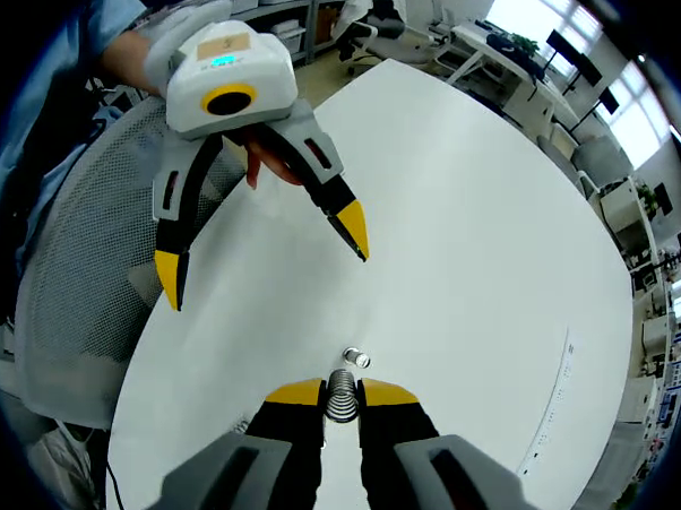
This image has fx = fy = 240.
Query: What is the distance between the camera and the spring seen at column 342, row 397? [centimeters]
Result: 9.4 centimeters
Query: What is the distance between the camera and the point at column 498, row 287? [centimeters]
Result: 26.9 centimeters
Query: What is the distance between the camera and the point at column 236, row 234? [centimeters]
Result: 25.4 centimeters
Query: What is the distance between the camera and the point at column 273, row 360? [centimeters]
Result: 21.4 centimeters
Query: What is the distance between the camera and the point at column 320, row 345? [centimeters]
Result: 22.5 centimeters
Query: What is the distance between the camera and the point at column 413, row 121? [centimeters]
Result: 35.8 centimeters
